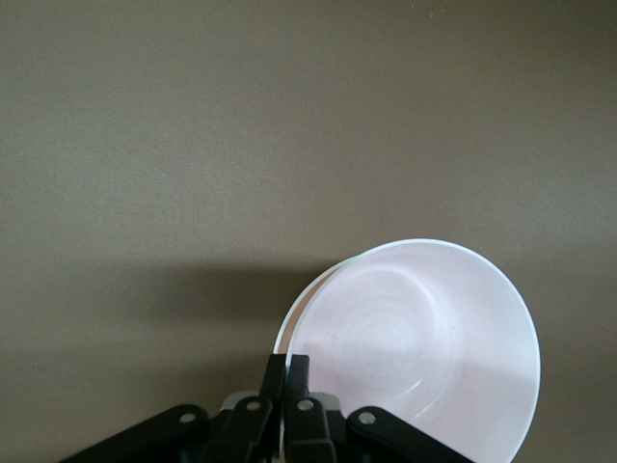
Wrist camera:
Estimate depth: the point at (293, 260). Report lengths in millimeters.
224
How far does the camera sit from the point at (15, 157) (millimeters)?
189
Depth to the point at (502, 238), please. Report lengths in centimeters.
25.7
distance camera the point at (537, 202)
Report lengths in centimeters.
26.2
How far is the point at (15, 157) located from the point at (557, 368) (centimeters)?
36.9
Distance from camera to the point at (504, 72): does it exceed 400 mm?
No
